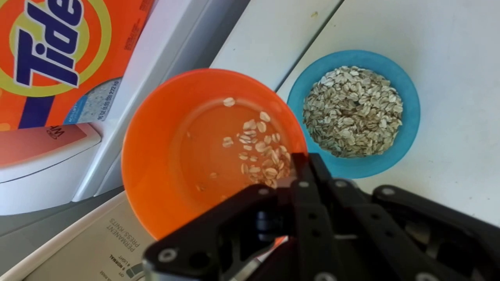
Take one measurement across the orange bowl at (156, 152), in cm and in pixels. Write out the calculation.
Physical size ≈ 11.1 cm
Edge pixels: (122, 178), (285, 104)
Size in pixels = √((285 − 122)² + (178 − 104)²) = 179 px
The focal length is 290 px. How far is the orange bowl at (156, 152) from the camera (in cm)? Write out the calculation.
Distance from the camera = focal length × physical size / size in pixels = 290 × 11.1 / 179 = 18.0 cm
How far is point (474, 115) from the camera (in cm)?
27.4
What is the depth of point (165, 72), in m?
0.404
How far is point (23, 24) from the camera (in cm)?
25.7
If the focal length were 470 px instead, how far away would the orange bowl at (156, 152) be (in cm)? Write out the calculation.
Distance from the camera = focal length × physical size / size in pixels = 470 × 11.1 / 179 = 29.1 cm
